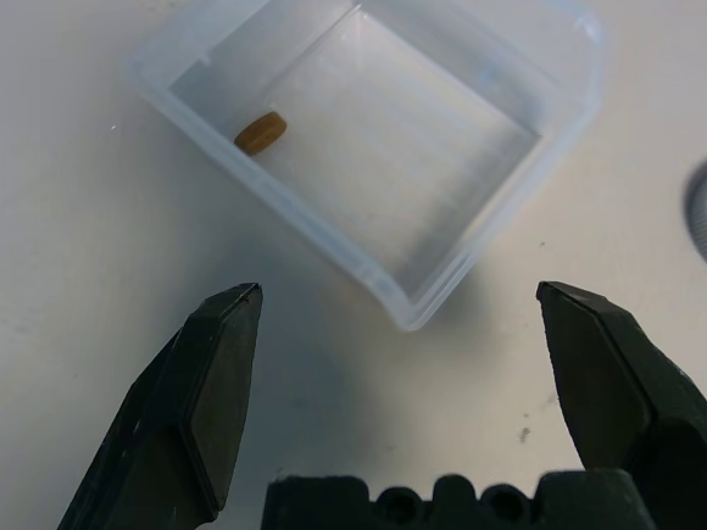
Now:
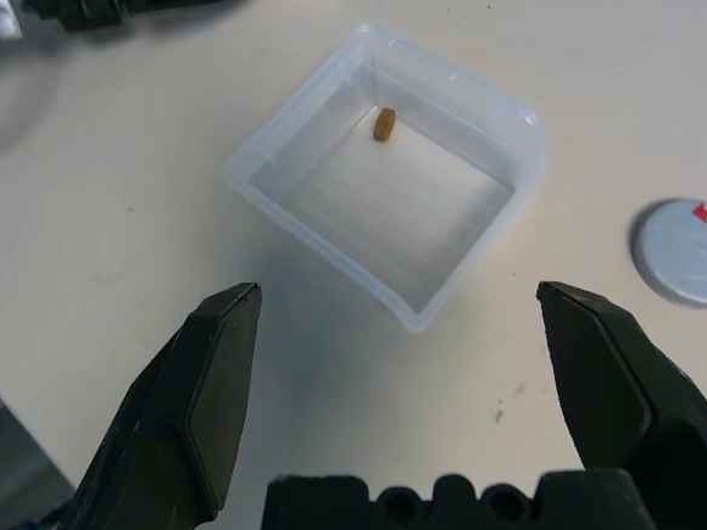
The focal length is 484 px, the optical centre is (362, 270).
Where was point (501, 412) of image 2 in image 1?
[527, 429]
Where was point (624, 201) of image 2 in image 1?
[675, 151]
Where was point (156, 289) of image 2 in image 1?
[31, 253]
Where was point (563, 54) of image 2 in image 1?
out of view
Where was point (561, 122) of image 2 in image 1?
[595, 43]
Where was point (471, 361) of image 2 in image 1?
[483, 360]
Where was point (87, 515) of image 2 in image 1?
on the gripper
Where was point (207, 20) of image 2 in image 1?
out of view
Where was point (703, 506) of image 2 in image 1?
on the gripper
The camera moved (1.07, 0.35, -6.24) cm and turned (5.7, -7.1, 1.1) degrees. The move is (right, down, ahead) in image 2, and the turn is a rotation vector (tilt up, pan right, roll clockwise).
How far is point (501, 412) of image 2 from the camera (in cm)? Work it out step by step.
In image 1: (527, 429)
Lens distortion: small
Without the rotation = (527, 429) rotated by (-5.7, 7.1, -1.1) degrees = (610, 491)
Shift in x = 610 - 501 = 109 px
Pixels from centre = 610 - 362 = 248 px
Depth = (focal length · move right - pixels from centre · move ahead) / shift = (484 · 1.07 - 248 · (-6.24)) / 109 = (517.88 - (-1547.52)) / 109 = 2065.4 / 109 = 18.9 cm
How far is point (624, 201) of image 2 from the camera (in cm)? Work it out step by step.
In image 1: (675, 151)
Lens distortion: small
Without the rotation = (675, 151) rotated by (-5.7, 7.1, -1.1) degrees = (758, 185)
Shift in x = 758 - 624 = 134 px
Pixels from centre = 758 - 362 = 396 px
Depth = (focal length · move right - pixels from centre · move ahead) / shift = (484 · 1.07 - 396 · (-6.24)) / 134 = (517.88 - (-2471.04)) / 134 = 2988.92 / 134 = 22.3 cm
